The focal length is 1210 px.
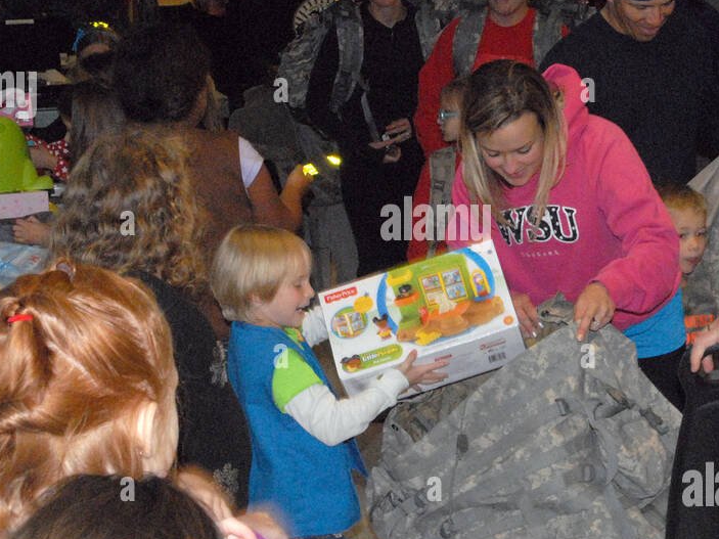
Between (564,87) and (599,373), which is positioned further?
(564,87)

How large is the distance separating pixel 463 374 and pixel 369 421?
260 millimetres

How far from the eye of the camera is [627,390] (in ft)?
7.42

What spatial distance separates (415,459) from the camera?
234 centimetres

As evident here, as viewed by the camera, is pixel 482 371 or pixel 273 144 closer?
pixel 482 371

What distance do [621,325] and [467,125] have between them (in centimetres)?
59

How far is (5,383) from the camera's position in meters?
1.53

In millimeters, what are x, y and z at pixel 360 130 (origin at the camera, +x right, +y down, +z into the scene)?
(5, -546, 4756)

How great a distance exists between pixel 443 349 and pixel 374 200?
95.5 inches

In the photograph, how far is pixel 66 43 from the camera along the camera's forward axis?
714cm

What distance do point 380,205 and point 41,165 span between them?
4.20 ft

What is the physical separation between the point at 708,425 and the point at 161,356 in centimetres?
80

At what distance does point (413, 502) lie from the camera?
2378mm

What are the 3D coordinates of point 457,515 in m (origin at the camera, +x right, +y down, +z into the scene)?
(0.19, 0.47, 2.31)

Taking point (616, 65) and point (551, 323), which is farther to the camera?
point (616, 65)

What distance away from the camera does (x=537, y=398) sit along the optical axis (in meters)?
2.24

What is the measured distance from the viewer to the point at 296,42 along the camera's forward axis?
4.83 metres

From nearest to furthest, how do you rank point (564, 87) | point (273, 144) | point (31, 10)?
point (564, 87)
point (273, 144)
point (31, 10)

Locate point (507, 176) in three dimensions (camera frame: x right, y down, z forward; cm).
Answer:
(34, -22, 278)

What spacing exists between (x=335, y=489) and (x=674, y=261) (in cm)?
90

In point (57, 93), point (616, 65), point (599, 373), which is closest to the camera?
point (599, 373)

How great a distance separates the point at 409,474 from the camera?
7.72 feet

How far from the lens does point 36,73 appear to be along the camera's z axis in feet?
22.0
